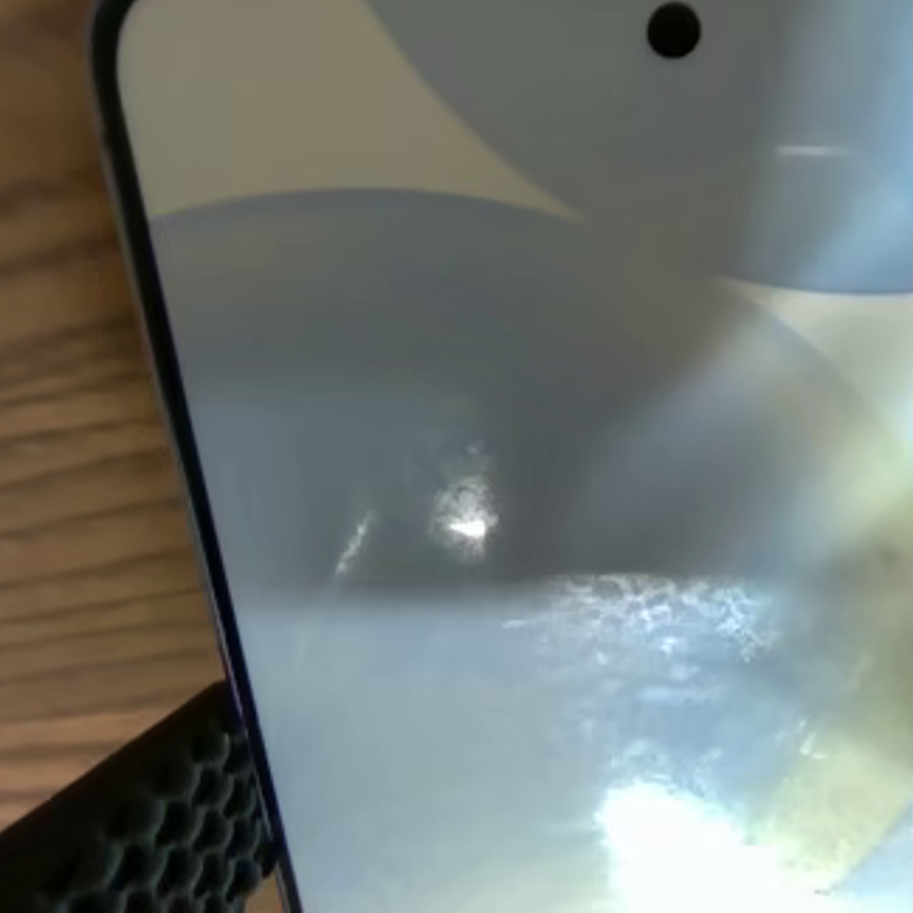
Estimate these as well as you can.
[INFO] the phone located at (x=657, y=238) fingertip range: 2.1 inches
